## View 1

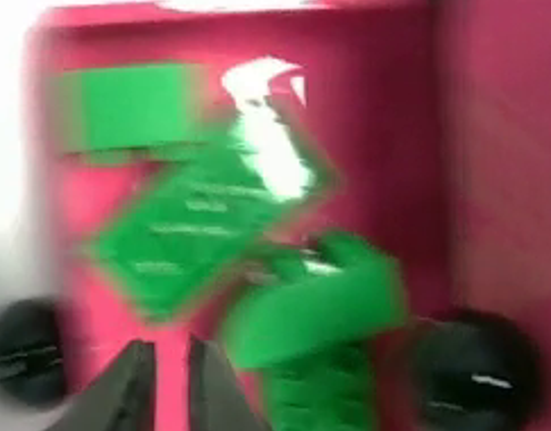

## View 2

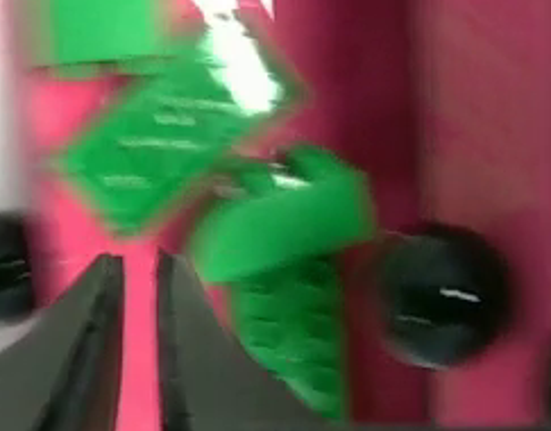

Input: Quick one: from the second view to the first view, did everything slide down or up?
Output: down
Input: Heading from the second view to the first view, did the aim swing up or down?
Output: up
